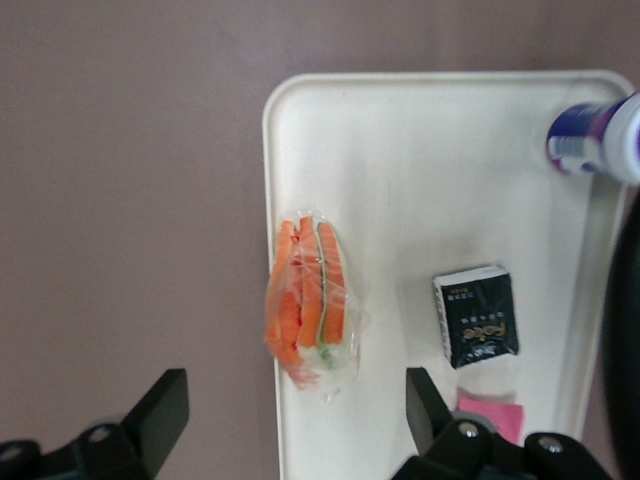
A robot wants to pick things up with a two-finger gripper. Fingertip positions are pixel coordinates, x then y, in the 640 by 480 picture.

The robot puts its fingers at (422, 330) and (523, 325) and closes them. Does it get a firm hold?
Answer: Yes

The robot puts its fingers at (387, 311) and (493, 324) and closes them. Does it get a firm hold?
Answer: No

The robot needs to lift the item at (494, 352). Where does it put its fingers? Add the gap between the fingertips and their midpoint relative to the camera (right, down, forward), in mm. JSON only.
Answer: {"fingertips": [[425, 320], [517, 303]], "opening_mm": 74, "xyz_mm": [118, 57, 307]}

